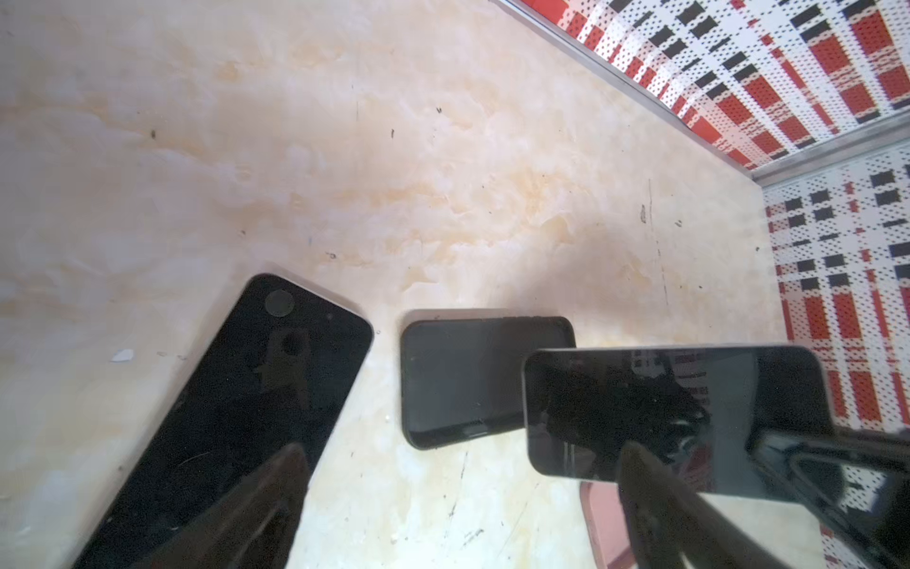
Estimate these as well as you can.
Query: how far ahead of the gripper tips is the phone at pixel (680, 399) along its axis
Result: The phone at pixel (680, 399) is 6.3 cm ahead.
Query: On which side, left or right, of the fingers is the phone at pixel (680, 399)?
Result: right
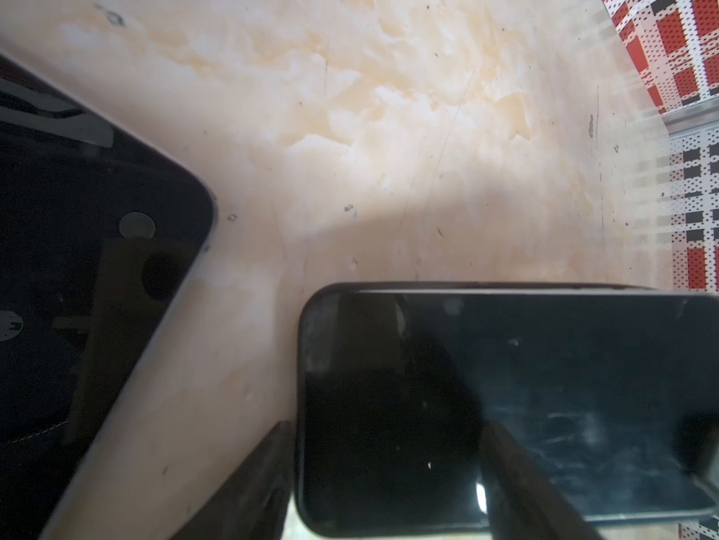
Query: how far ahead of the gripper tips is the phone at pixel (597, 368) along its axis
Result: The phone at pixel (597, 368) is 1.4 cm ahead.
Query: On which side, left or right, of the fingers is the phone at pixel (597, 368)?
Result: right
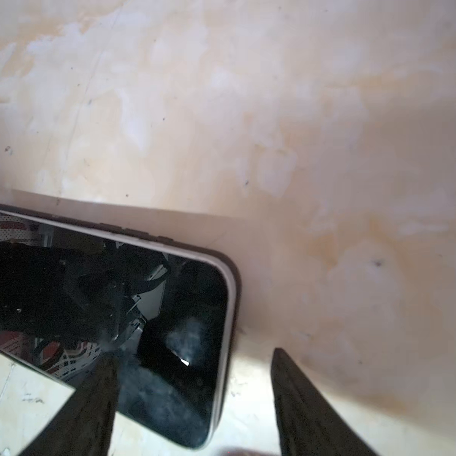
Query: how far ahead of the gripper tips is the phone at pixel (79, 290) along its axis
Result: The phone at pixel (79, 290) is 2.8 cm ahead.
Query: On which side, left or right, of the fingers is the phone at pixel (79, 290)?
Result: left
